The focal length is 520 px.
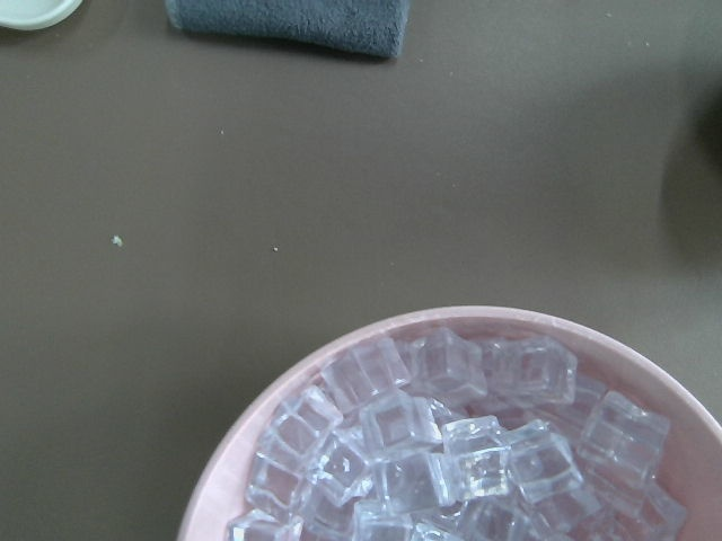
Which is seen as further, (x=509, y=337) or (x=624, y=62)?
(x=624, y=62)

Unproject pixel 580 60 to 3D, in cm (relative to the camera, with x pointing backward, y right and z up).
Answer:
(-27.2, 11.4, 10.9)

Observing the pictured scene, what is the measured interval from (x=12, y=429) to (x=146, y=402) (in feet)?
0.239

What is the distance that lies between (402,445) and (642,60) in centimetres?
23.1

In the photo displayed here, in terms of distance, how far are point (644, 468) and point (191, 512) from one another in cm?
16.2

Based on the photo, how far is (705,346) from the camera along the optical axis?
265mm

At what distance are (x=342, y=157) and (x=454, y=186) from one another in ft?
0.198

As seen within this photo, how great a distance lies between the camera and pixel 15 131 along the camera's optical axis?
0.279m

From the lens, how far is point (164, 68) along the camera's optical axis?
0.912ft

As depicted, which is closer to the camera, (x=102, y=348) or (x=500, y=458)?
(x=500, y=458)

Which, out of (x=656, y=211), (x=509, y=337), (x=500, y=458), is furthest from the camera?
(x=656, y=211)

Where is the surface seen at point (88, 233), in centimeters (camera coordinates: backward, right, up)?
(-27.6, -14.5, 1.9)

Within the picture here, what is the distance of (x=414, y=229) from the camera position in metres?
0.272

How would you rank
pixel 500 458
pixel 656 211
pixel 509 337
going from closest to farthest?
pixel 509 337, pixel 500 458, pixel 656 211

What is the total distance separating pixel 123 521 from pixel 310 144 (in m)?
0.220

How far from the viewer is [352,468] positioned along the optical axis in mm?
201

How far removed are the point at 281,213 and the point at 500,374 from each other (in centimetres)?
14.1

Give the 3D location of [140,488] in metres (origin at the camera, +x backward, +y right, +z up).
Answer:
(-0.271, -0.115, -0.115)

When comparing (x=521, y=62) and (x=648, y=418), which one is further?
(x=521, y=62)

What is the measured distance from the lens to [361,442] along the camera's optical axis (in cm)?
20.1

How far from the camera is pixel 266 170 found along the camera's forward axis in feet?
0.902

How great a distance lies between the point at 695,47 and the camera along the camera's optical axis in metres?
0.270

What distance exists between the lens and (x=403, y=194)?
272 mm
